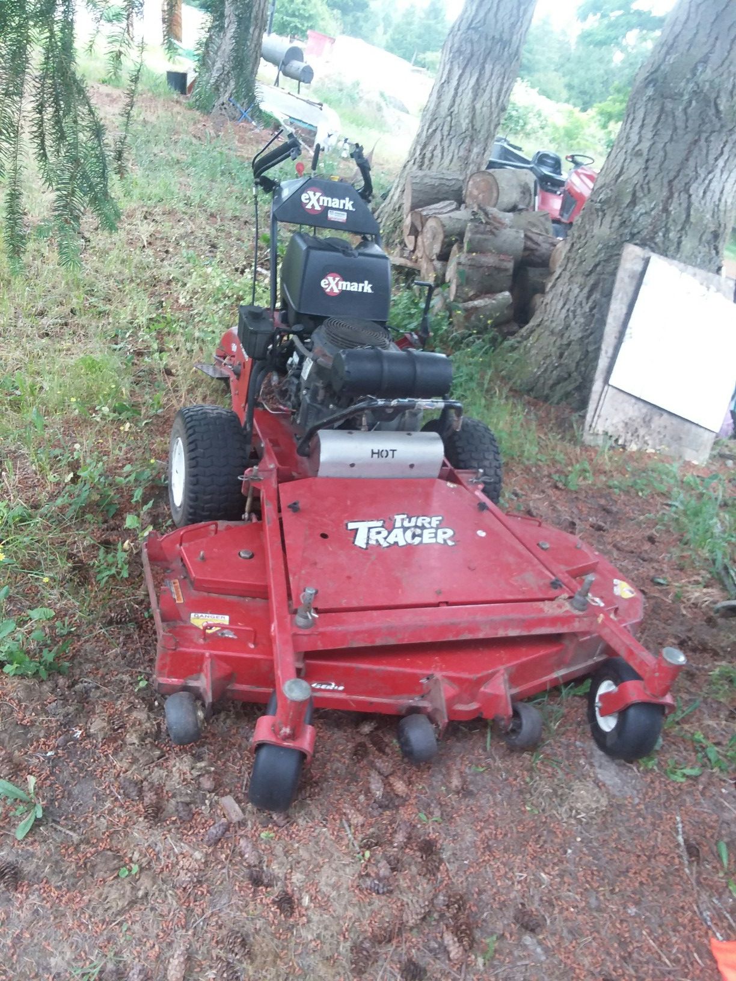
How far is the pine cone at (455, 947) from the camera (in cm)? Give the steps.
Edges: (446, 930), (459, 962)
Physical size ≈ 9.6 cm
Size in the image = sqrt((459 - 446)^2 + (962 - 930)^2) = 35 px
Focal length ≈ 760 px
Distance = focal length * physical size / size in the image = 760 * 9.6 / 35 = 208.5 cm
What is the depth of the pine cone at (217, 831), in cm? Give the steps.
Edges: (226, 819), (205, 845)
Physical size ≈ 10.0 cm
Size in the image = sqrt((226 - 205)^2 + (845 - 819)^2) = 33 px
Distance = focal length * physical size / size in the image = 760 * 10.0 / 33 = 230.3 cm
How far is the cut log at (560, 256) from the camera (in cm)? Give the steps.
Edges: (567, 239), (550, 271)
Physical size ≈ 27.9 cm
Size in the image = sqrt((567 - 550)^2 + (271 - 239)^2) = 36 px
Distance = focal length * physical size / size in the image = 760 * 27.9 / 36 = 589.0 cm
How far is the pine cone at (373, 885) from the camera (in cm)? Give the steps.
Edges: (359, 880), (392, 890)
Physical size ≈ 10.1 cm
Size in the image = sqrt((392 - 359)^2 + (890 - 880)^2) = 34 px
Distance = focal length * physical size / size in the image = 760 * 10.1 / 34 = 225.8 cm
